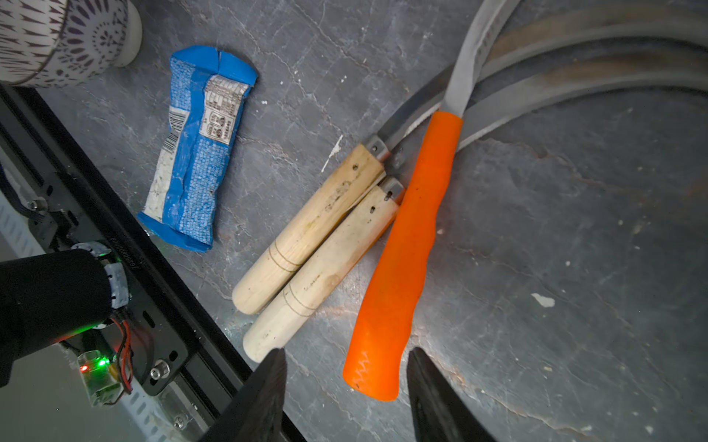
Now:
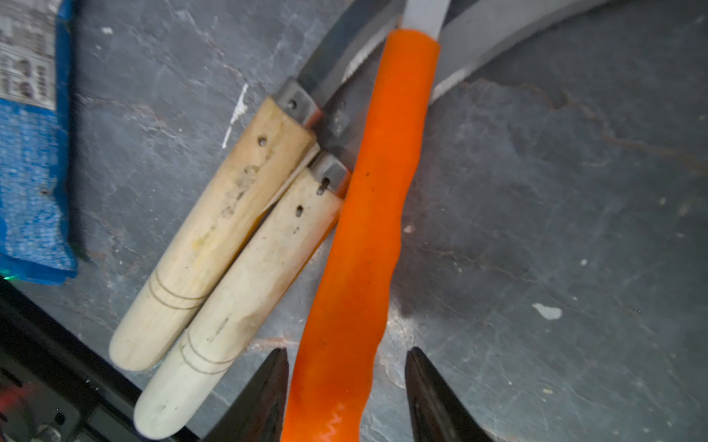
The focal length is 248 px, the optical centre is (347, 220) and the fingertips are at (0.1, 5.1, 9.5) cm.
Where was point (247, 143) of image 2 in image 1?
[346, 168]
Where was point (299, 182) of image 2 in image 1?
[373, 193]
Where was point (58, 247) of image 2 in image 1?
[207, 227]
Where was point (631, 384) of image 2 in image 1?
[616, 368]
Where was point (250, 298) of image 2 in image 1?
[335, 263]
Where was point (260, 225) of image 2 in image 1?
[345, 218]
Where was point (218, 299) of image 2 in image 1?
[314, 262]
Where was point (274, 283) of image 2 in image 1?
[351, 254]
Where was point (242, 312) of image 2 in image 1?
[329, 272]
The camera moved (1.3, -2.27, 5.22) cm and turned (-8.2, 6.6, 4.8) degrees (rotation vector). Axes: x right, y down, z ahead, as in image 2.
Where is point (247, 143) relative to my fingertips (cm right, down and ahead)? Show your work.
Same point in image 1: (346, 168)
Lens distortion: small
Without the rotation = (346, 168) rotated by (8.2, -6.6, -4.8) degrees = (311, 130)
Disparity in x = 311 − 247 = 64 px
Pixels from centre = 311 − 347 = -36 px
Depth = (focal length × move right − pixels from centre × move ahead) ÷ disparity = (248 × 1.3 − (-36) × 5.22) ÷ 64 = (322.4 − (-187.92)) ÷ 64 = 510.32 ÷ 64 = 8.0 cm
Right of the camera ≈ -3.2 cm
Down from the camera ≈ -2.3 cm
From the fingertips = (right, down, depth) − fingertips = (-3.2, -2.3, 8.0) − (0.1, 5.1, 9.5) = (-3.3, -7.4, -1.5) cm
Would the fingertips close on that exact spot? no
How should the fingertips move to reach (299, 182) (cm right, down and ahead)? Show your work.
Same point in image 1: (373, 193)
Lens distortion: small
Without the rotation = (373, 193) rotated by (8.2, -6.6, -4.8) degrees = (341, 156)
Disparity in x = 341 − 299 = 42 px
Pixels from centre = 341 − 347 = -6 px
Depth = (focal length × move right − pixels from centre × move ahead) ÷ disparity = (248 × 1.3 − (-6) × 5.22) ÷ 42 = (322.4 − (-31.32)) ÷ 42 = 353.72 ÷ 42 = 8.4 cm
Right of the camera = (x − centre x) × depth ÷ focal length = (299 − 347) × 8.4 ÷ 248 = -1.6 cm
Down from the camera = (y − centre y) × depth ÷ focal length = (182 − 220) × 8.4 ÷ 248 = -1.3 cm
From the fingertips = (right, down, depth) − fingertips = (-1.6, -1.3, 8.4) − (0.1, 5.1, 9.5) = (-1.7, -6.4, -1.1) cm
Would the fingertips close on that exact spot? no
